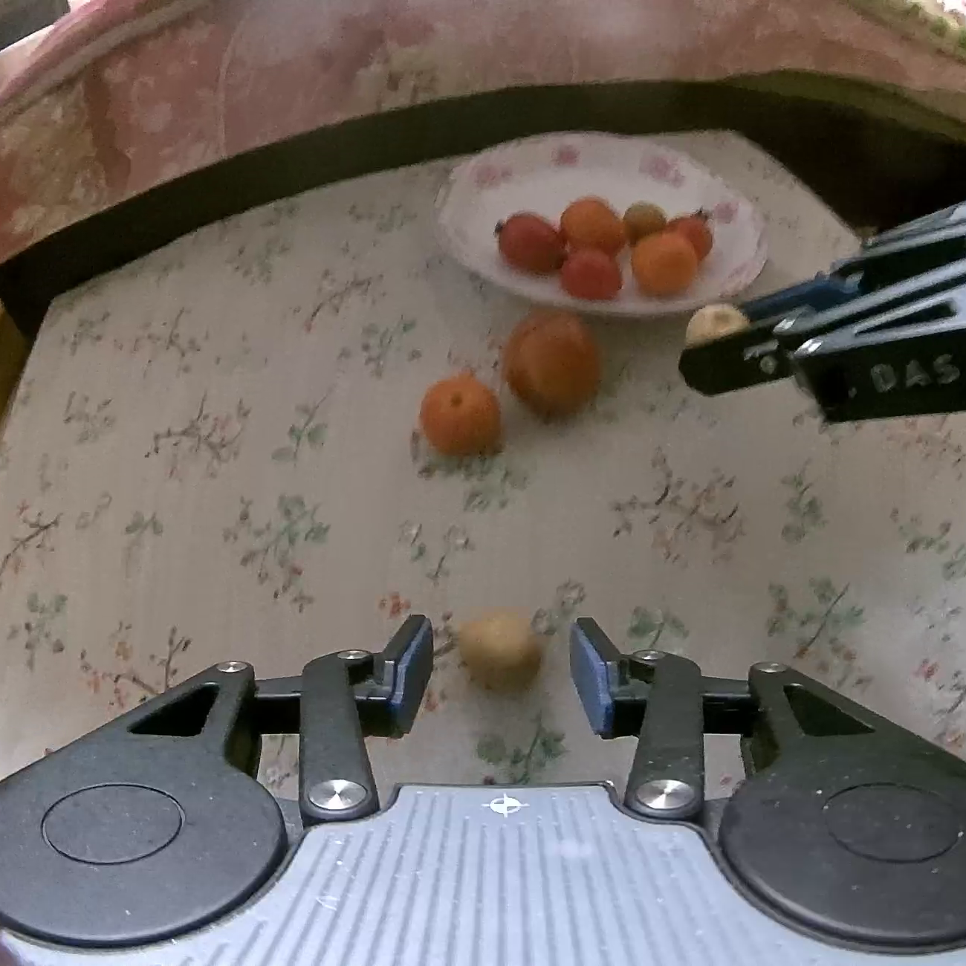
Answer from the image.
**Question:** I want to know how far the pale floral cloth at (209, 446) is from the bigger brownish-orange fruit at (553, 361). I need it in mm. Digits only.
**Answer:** 162

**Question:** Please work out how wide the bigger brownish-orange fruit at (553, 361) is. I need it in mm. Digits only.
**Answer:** 41

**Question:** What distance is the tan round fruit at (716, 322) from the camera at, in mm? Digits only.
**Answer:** 176

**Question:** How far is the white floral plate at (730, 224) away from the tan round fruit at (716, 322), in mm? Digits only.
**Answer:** 153

